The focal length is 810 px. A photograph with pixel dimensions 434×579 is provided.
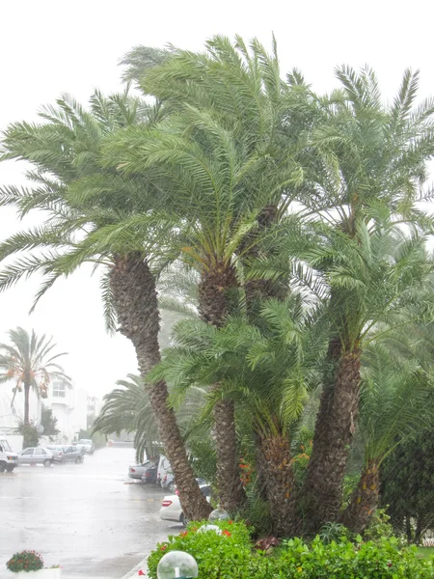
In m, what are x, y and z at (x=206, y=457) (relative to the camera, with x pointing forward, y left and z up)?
(15.31, 0.19, -3.20)

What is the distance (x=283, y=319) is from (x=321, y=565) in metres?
4.13

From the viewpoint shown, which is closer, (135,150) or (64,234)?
(135,150)

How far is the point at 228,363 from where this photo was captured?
11703mm

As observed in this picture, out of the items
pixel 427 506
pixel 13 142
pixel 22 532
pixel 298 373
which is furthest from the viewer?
pixel 22 532

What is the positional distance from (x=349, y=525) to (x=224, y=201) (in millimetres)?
5524

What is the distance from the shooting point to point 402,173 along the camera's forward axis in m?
13.6

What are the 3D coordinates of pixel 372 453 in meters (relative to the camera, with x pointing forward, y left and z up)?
(12.94, -2.50, -2.62)

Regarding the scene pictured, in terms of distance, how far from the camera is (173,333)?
42.9 ft

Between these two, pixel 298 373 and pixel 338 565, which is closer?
pixel 338 565

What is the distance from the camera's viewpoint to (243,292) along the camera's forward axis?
1373 cm

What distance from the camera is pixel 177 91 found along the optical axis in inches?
518

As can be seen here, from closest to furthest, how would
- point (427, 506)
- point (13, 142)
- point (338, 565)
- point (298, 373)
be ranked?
point (338, 565), point (298, 373), point (13, 142), point (427, 506)

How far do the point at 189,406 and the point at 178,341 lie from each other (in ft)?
74.6

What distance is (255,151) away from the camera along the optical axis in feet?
41.2

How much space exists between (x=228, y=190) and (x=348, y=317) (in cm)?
271

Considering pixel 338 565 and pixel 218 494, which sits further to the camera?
pixel 218 494

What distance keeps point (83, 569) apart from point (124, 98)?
8.86m

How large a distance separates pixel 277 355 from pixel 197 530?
2766 millimetres

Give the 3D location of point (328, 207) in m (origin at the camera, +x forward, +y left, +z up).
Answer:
(14.02, -1.94, 1.42)

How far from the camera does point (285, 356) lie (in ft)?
38.5

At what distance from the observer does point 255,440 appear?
45.2ft

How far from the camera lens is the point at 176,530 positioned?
21.9 m
